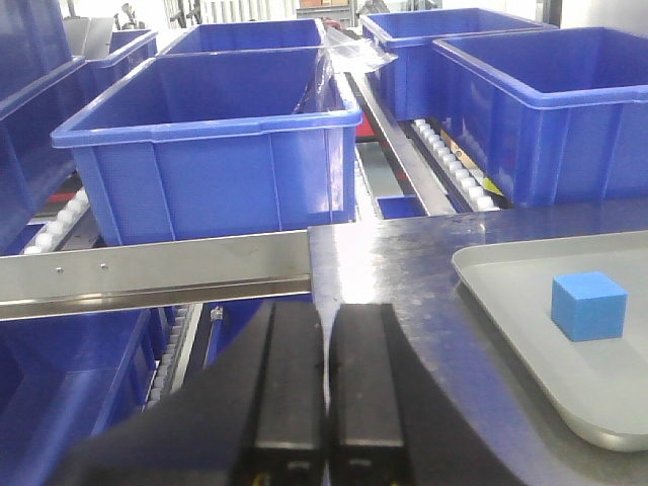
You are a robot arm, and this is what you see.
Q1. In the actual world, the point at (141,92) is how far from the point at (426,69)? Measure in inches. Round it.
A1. 22

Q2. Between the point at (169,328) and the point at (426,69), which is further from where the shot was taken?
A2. point at (169,328)

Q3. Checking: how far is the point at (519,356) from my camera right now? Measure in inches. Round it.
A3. 13

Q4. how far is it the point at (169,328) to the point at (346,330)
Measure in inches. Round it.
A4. 52

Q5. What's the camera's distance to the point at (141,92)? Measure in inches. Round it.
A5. 34

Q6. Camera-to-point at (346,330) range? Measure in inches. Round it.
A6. 4

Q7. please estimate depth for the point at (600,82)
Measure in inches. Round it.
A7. 39

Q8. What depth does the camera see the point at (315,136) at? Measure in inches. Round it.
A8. 23

